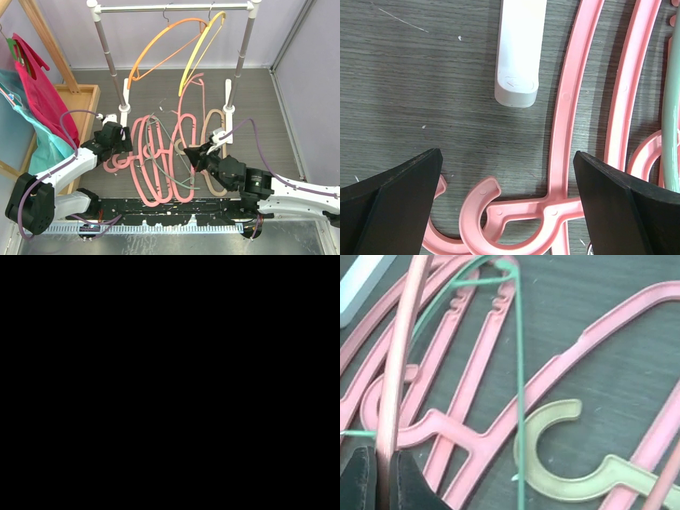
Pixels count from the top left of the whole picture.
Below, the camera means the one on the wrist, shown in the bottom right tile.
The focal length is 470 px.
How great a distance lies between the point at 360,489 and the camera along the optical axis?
3.90 inches

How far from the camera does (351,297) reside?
18.42 inches

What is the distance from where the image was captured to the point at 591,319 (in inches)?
17.03

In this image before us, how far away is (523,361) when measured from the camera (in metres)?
0.40

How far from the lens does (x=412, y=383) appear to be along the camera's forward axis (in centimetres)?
41.1

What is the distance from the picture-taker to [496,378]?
413 millimetres

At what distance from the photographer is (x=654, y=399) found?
386 millimetres

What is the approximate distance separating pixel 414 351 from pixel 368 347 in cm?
5.1

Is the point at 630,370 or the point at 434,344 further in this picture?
the point at 434,344

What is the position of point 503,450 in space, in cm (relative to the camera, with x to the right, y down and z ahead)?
(-0.6, 5.4, 37.8)

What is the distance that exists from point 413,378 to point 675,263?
246mm

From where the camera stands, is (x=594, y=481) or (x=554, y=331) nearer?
(x=594, y=481)

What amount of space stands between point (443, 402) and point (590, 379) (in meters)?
0.12

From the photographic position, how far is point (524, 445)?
36.2 centimetres

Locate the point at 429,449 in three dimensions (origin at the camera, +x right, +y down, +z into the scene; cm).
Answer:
(-6.7, 5.6, 38.4)

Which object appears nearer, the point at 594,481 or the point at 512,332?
the point at 594,481

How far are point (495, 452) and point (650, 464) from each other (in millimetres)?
107
